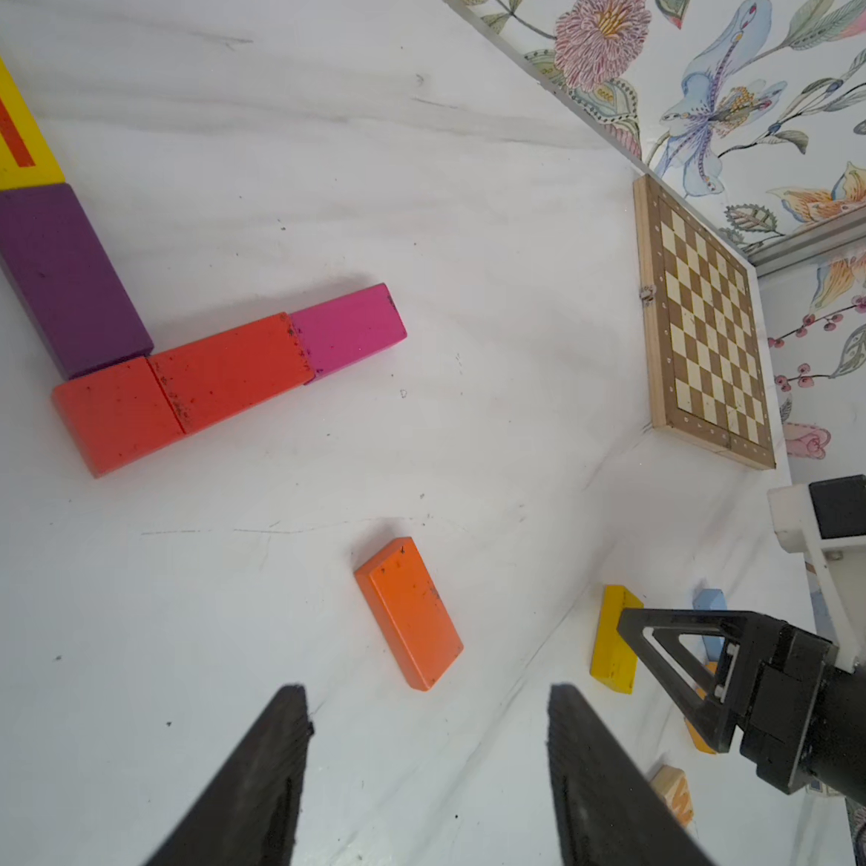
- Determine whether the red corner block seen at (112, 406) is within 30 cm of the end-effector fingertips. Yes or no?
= yes
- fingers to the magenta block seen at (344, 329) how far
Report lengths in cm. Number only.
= 17.4
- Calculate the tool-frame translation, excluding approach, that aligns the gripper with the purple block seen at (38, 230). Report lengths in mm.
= 130 left / 70 up
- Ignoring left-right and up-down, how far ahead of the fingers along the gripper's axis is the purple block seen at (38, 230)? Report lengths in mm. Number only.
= 114
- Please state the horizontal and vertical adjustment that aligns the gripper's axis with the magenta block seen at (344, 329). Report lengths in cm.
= 4.0 left / 2.3 up
